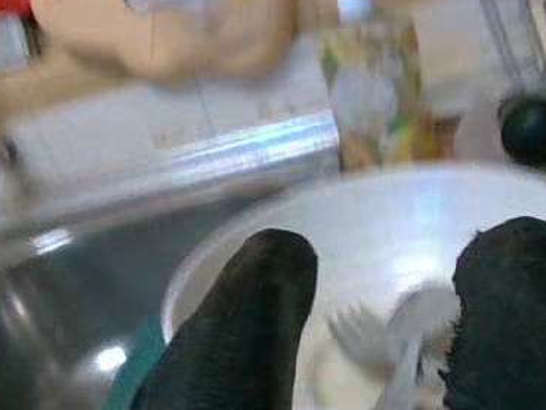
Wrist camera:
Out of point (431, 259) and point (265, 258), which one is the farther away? point (431, 259)
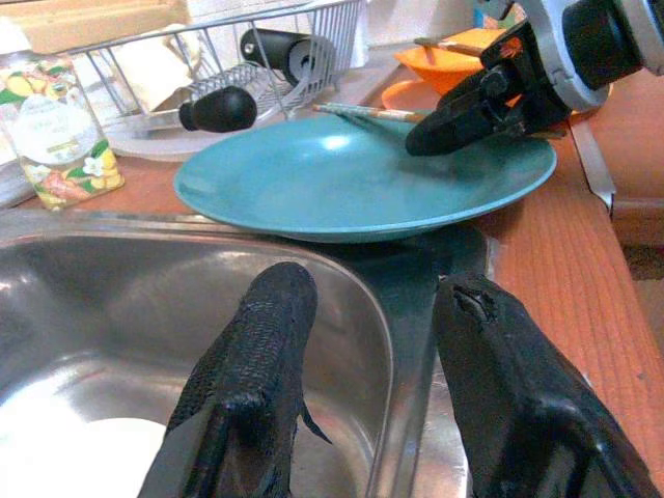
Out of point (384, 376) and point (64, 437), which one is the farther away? point (64, 437)
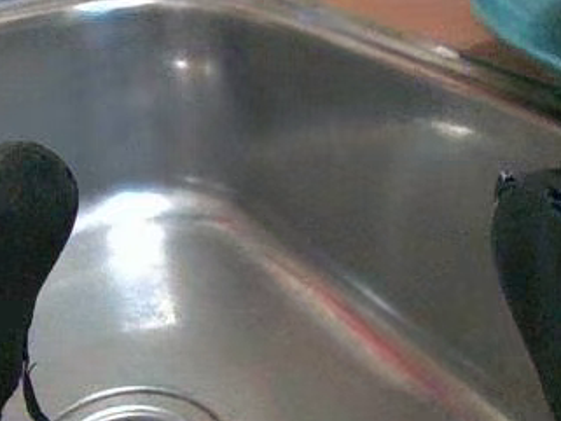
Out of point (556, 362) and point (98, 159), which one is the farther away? point (98, 159)
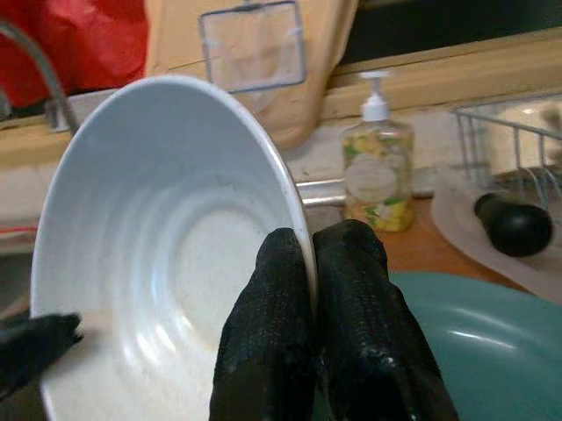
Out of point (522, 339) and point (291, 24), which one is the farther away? point (291, 24)
